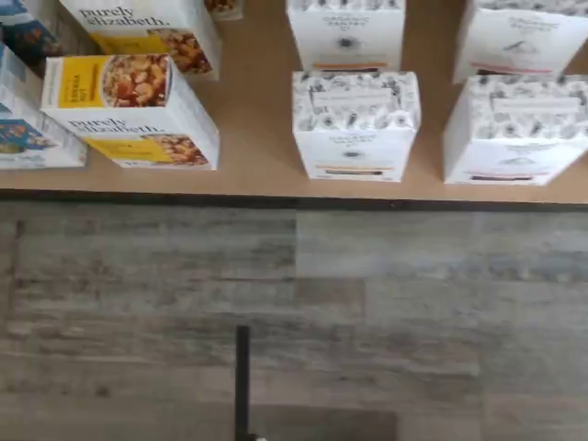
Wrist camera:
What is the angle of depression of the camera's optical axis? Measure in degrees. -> 77
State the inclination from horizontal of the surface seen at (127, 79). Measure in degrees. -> 2
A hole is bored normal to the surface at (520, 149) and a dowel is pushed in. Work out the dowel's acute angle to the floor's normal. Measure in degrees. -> 90
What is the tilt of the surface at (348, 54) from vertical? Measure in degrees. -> 1
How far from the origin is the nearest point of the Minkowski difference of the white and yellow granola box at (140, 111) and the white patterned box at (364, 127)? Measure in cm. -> 11.5
